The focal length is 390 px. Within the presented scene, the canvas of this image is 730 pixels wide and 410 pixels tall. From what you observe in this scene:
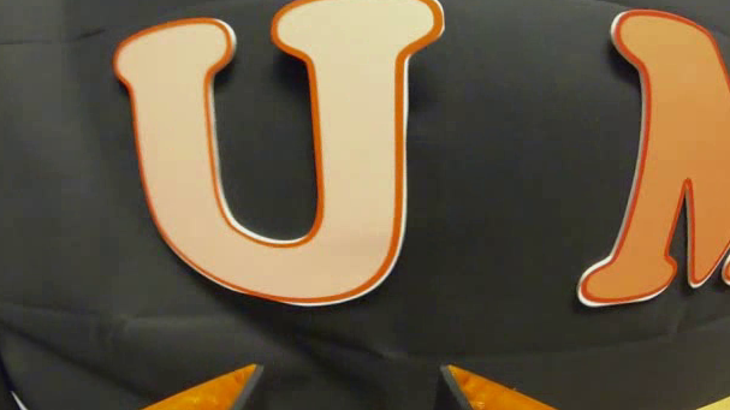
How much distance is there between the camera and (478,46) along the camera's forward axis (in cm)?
26.1

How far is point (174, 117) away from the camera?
1.062 feet

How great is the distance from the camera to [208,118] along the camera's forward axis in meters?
0.318

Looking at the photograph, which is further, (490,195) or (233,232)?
(233,232)

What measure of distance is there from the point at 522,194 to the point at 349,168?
5.55 inches

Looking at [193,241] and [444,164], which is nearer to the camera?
[444,164]

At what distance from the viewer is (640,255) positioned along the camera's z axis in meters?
0.283

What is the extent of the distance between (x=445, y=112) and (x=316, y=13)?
0.433 feet

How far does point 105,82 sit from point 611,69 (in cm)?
49.0

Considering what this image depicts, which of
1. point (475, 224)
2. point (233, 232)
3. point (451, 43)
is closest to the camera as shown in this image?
point (451, 43)

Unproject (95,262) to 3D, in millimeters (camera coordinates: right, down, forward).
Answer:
(-325, 82, 379)

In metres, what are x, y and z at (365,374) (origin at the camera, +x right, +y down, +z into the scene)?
(0.001, 0.204, 0.372)

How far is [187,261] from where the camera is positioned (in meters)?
0.362

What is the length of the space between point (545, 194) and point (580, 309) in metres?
0.141

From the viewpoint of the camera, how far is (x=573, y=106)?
0.259 m

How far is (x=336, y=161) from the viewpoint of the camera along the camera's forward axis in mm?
303

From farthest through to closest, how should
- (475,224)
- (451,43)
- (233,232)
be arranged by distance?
(233,232) → (475,224) → (451,43)

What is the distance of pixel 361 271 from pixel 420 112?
15.9 centimetres

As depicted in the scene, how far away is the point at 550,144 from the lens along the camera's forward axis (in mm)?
273

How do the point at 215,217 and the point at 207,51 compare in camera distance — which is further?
the point at 215,217

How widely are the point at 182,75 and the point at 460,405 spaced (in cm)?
35.5

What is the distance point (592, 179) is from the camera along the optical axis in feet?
0.899

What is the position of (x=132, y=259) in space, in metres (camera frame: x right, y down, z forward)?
(-0.260, 0.071, 0.373)
